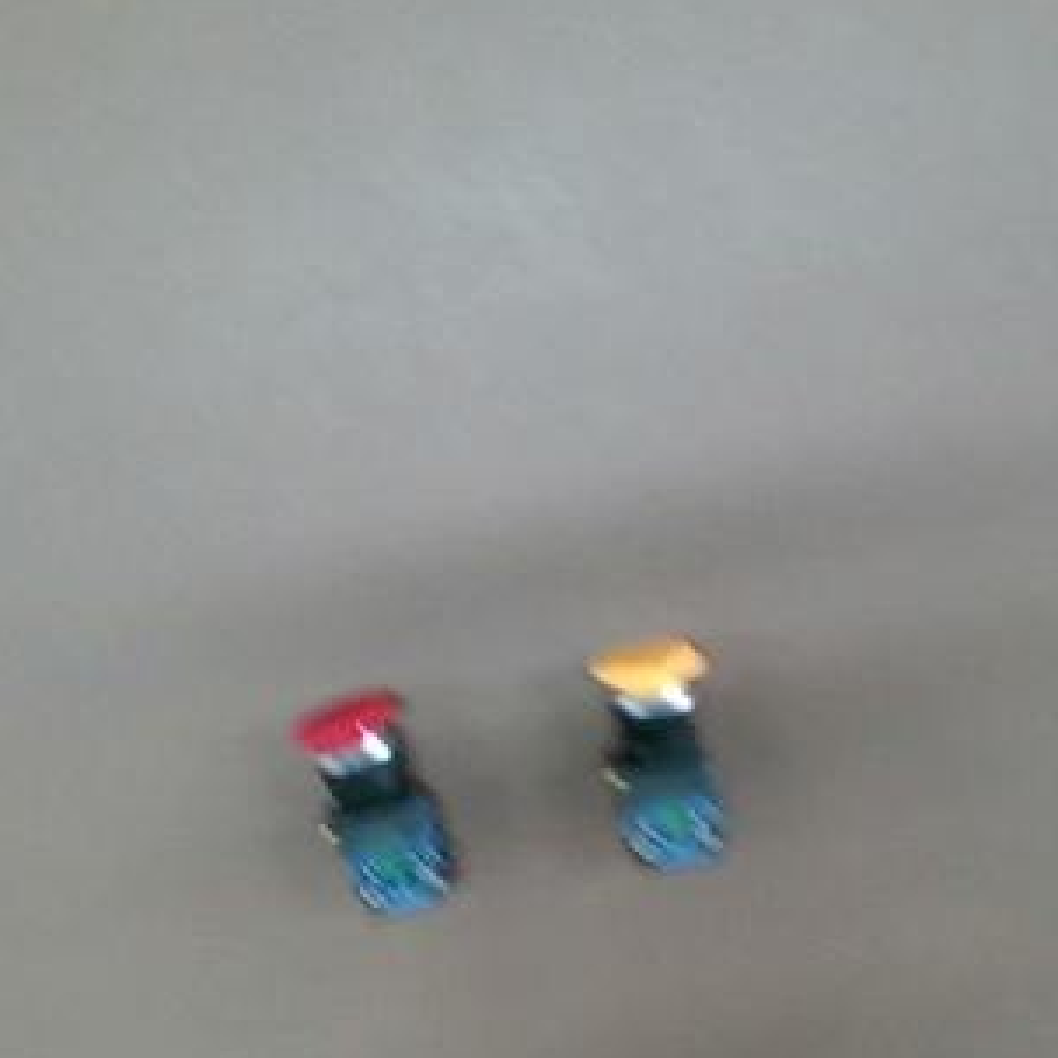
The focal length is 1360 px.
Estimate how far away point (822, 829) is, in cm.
52.6
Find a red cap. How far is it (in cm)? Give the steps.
Pixel: (354, 717)
Edges: (303, 746), (396, 699)
Size in pixels = sqrt((396 - 303)**2 + (746 - 699)**2) = 104 px
True size ~ 3.8 cm
Distance = focal length * true size / size in pixels = 1360 * 3.8 / 104 = 49.7 cm
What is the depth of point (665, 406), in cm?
49.3
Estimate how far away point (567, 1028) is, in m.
0.54
